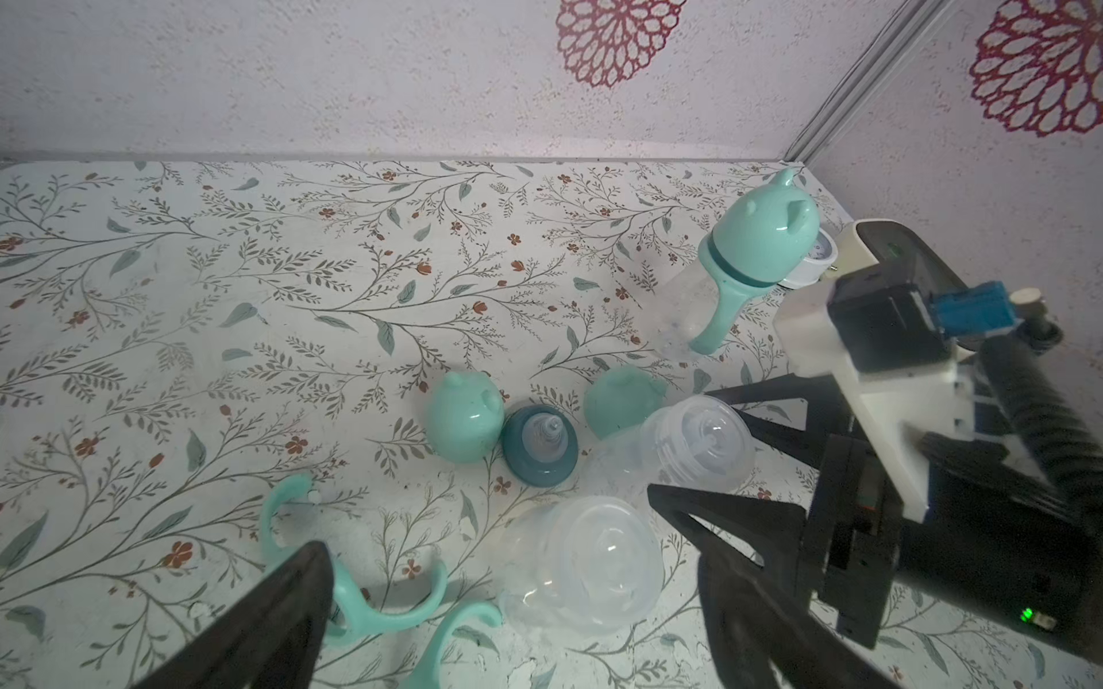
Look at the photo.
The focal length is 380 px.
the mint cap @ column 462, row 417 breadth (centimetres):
6.2
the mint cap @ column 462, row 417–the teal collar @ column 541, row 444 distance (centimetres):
6.7
